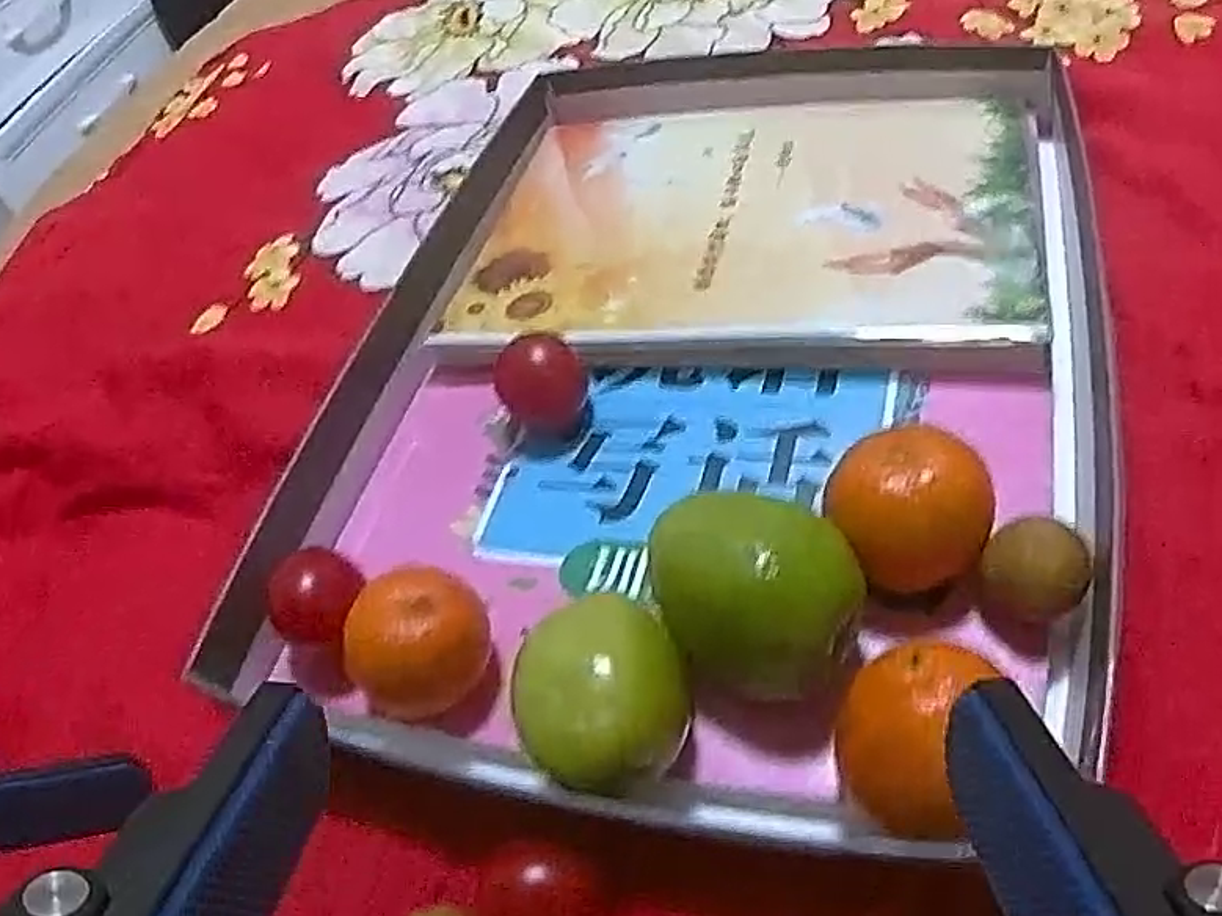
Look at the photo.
Query: If someone pokes the left side of the red fruit near (545, 899) from the camera's perspective, does it slide closer or farther with respect to the large green fruit near (753, 581)?
A) closer
B) farther
Result: A
Query: If objects in the photo were listed from top to bottom, which of the red fruit near (545, 899) or the large green fruit near (753, 581) would come later?
A) the large green fruit
B) the red fruit
Result: B
Query: Looking from the bottom of the picture upward, is the red fruit near (545, 899) seen earlier than the large green fruit near (753, 581)?
A) no
B) yes
Result: B
Query: If the large green fruit near (753, 581) were turned to face away from the red fruit near (545, 899), which way would it face in the image, left or right?
A) left
B) right
Result: B
